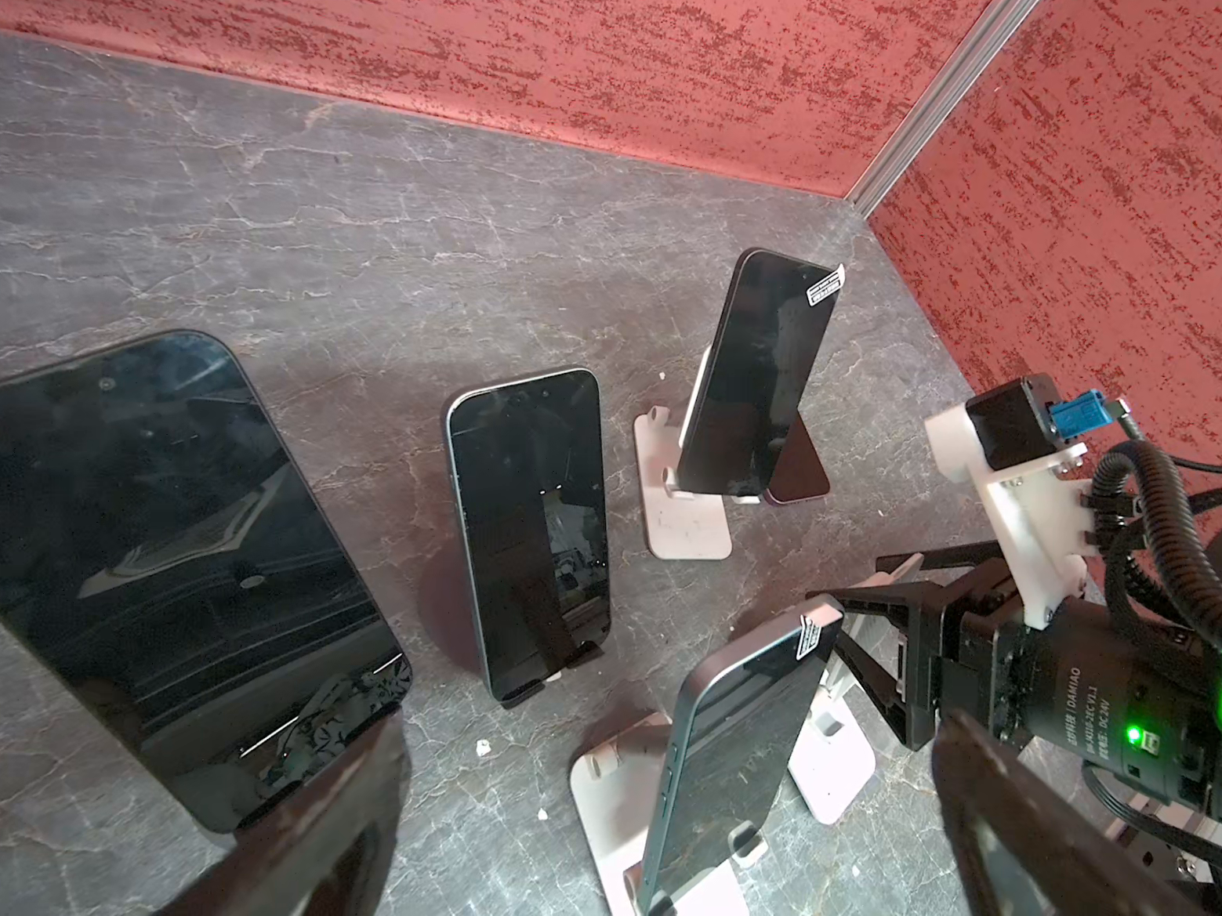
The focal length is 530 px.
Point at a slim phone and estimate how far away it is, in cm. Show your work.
Position in the image: (783, 294)
Endpoints: (715, 493), (794, 258)
Size in pixels = √((794 − 715)² + (493 − 258)²) = 248 px
Actual size ≈ 14.5 cm
Distance = focal length × actual size / size in pixels = 530 × 14.5 / 248 = 31.0 cm
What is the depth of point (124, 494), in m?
0.145
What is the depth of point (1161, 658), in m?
0.184
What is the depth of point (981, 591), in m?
0.227
